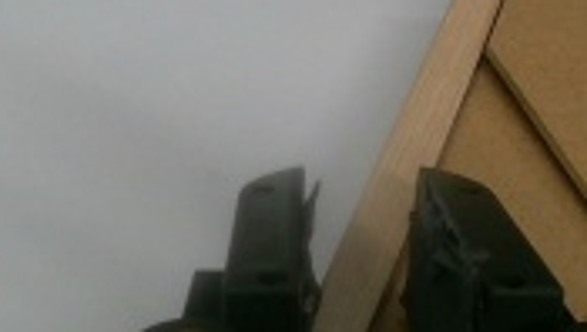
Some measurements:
How far does the camera sit from the surface at (x=581, y=15)?
1: 26.0 centimetres 2: 14.0 centimetres
2: 14.0 centimetres
How far does the camera sit from the surface at (x=447, y=192)?
1: 2.9 centimetres 2: 9.1 centimetres 3: 16.2 centimetres 4: 5.1 centimetres
2: 9.1 centimetres
How far does the camera sit from the surface at (x=31, y=219)?
1: 25.5 centimetres 2: 14.4 centimetres 3: 8.1 centimetres 4: 45.1 centimetres
2: 14.4 centimetres
How far does the camera sit from the surface at (x=172, y=229)?
1: 58.8 centimetres 2: 14.5 centimetres 3: 29.2 centimetres 4: 118.5 centimetres
2: 14.5 centimetres
